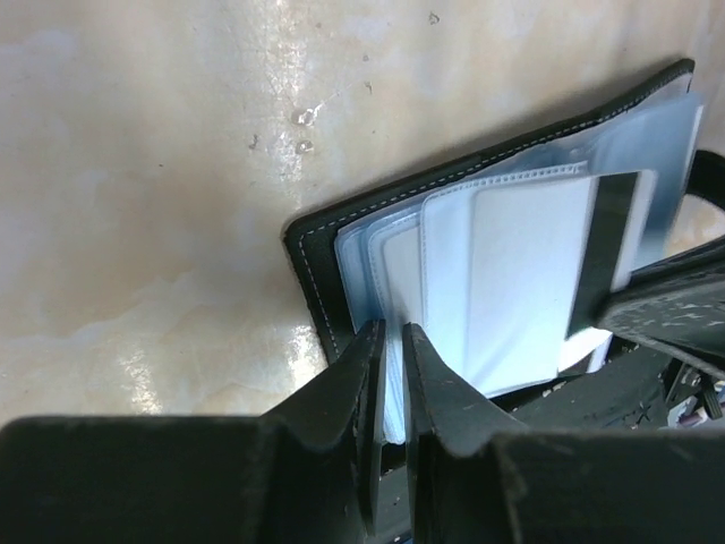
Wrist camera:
the point at (683, 375) depth estimate (millimetres): 325
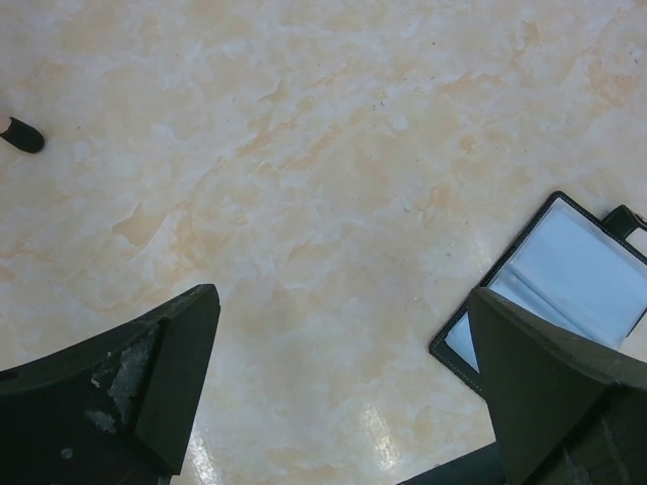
the point at (39, 114) depth estimate (millimetres): 357
